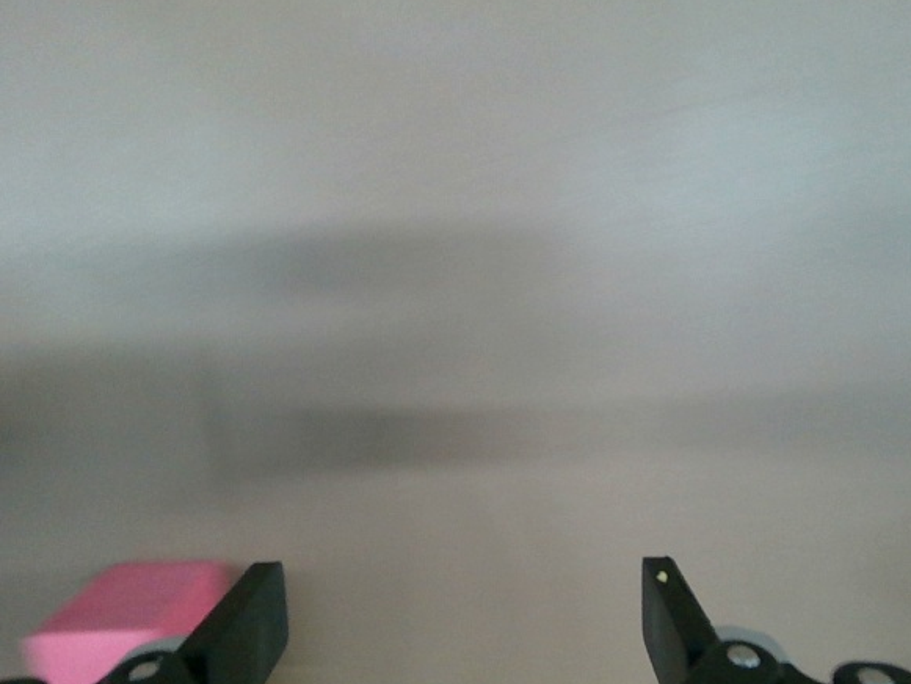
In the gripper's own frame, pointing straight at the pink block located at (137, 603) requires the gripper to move down.
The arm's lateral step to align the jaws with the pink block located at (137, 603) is 18 cm left.
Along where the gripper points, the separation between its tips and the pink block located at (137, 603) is 13 cm.
